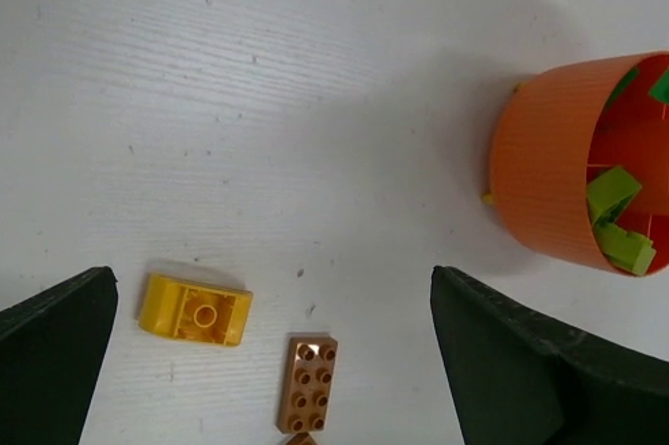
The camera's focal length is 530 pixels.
Operator: Suppose the image is rotated so its left edge becomes the top edge. Would the small yellow lego seen at (179,311) be below or above the green lego seen at (614,189)?
Robot: above
Operator: Quick one, camera's view: which side of the small yellow lego seen at (179,311) is closer to the gripper, right or left?
Robot: right
Operator: If I flick the green lego seen at (614,189) sideways toward whichever left-or-right border of the image is farthest, does it go left or right?
Robot: left
Operator: Which of the green lego seen at (614,189) or the small yellow lego seen at (179,311) sits with a smaller gap to the image's lower border?
Robot: the small yellow lego
